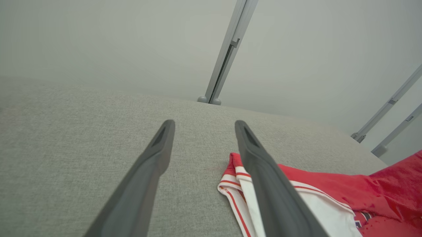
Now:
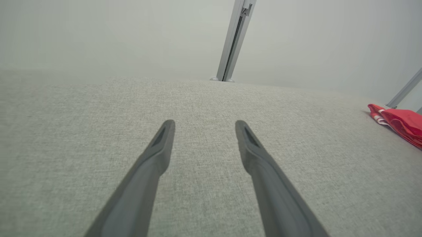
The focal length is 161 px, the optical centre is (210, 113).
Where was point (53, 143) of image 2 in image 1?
[70, 147]
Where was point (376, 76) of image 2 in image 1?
[347, 106]
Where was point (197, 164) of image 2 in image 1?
[177, 171]
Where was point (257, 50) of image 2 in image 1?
[242, 77]
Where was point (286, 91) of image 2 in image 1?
[259, 117]
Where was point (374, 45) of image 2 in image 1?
[344, 80]
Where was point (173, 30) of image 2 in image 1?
[170, 53]
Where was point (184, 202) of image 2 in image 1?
[164, 196]
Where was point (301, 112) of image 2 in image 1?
[266, 136]
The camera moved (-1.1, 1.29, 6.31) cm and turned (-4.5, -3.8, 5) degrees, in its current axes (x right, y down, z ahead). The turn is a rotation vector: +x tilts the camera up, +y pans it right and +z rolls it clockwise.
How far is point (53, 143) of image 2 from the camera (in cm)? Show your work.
In image 1: (70, 147)
Lens distortion: too large to triangulate
Estimated depth ≈ 13.8 cm
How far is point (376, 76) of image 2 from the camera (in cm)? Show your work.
In image 1: (347, 106)
Lens distortion: too large to triangulate
Estimated depth ≈ 80.6 cm
